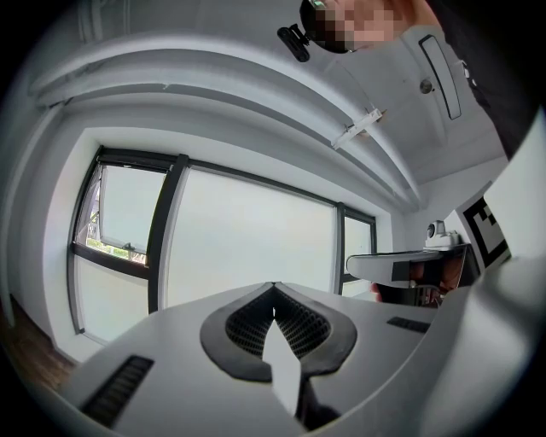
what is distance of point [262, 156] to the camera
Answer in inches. 31.8 inches
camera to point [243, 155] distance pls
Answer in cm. 80.7 centimetres
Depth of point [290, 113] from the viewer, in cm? 65.8 centimetres
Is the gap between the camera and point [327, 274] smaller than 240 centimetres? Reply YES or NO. YES
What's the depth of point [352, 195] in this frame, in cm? 119.3 centimetres
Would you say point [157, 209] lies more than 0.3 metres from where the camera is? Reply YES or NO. YES
